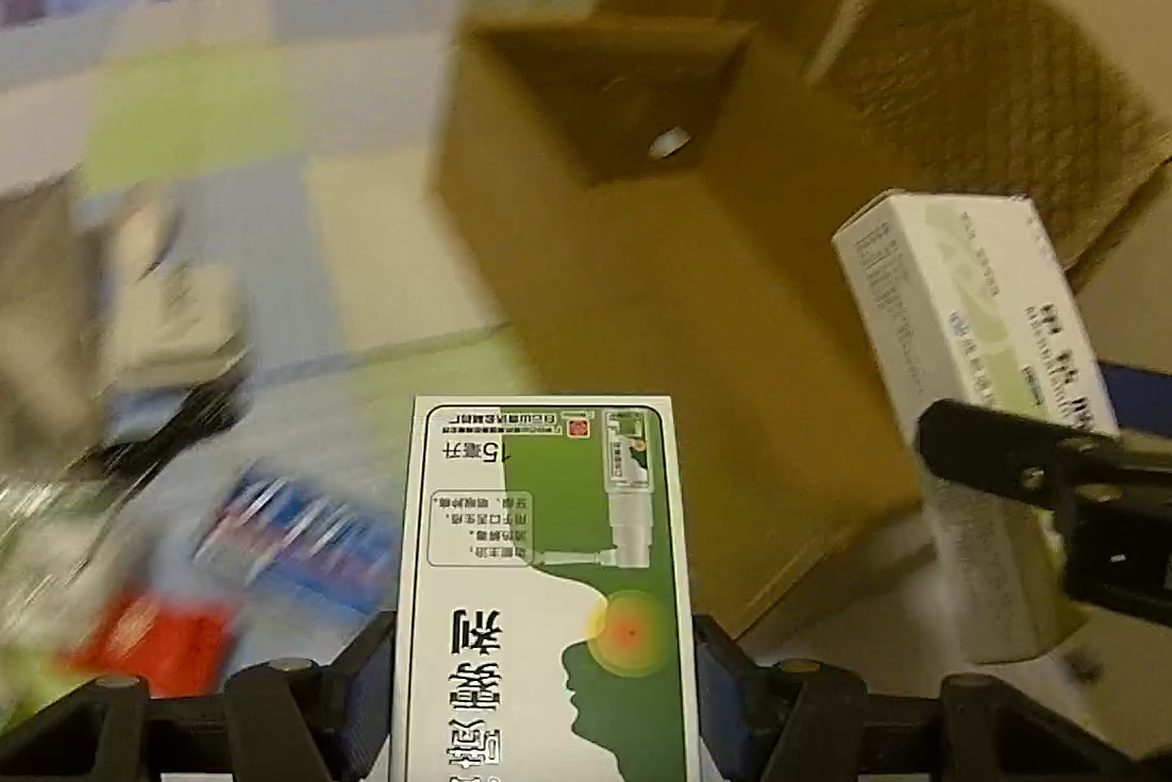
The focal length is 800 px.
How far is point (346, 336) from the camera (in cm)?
40.5
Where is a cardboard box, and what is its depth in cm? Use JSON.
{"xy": [731, 262], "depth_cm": 51.4}
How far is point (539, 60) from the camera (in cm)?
41.9
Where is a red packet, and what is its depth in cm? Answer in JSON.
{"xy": [176, 646], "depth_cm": 27.0}
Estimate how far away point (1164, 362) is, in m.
0.671
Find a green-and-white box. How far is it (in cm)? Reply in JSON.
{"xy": [548, 699], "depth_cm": 13.1}
